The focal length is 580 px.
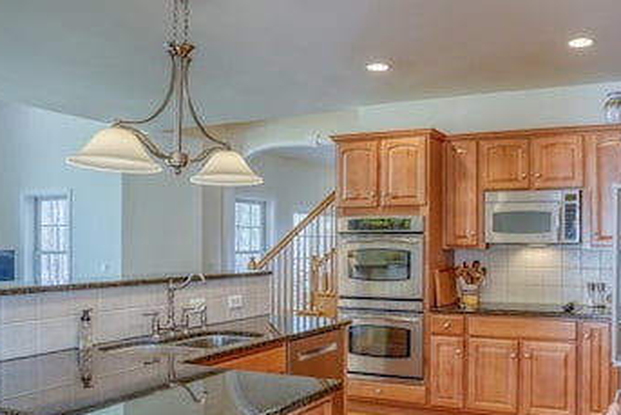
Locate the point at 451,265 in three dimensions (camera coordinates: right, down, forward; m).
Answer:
(1.20, 0.49, 4.75)

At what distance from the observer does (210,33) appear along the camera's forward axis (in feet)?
12.6

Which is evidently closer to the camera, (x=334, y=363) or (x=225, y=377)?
(x=225, y=377)

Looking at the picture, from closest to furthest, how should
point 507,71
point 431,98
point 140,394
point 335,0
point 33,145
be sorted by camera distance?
point 140,394 < point 335,0 < point 507,71 < point 431,98 < point 33,145

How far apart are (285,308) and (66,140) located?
406cm

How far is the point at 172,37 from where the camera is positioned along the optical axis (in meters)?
3.95

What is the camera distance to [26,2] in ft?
11.7

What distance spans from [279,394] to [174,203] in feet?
19.4

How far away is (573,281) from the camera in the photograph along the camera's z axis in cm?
436

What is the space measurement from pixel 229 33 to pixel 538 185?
7.98 feet

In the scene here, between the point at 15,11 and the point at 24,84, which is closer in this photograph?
the point at 15,11

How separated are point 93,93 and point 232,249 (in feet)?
9.97

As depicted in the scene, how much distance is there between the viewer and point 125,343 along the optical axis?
2867mm

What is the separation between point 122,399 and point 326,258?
3.96m

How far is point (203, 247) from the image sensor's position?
295 inches

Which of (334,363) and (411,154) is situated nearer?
(334,363)

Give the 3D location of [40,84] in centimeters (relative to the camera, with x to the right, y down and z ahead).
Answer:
(-217, -99, 532)

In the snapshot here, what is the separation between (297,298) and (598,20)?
3.85m

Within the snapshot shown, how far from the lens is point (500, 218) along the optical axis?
4.35m

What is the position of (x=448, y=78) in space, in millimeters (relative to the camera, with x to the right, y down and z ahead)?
(1079, -992, 4446)

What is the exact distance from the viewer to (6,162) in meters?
8.66

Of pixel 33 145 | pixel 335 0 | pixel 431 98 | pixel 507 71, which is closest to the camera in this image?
pixel 335 0

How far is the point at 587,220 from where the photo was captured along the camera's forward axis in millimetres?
4034
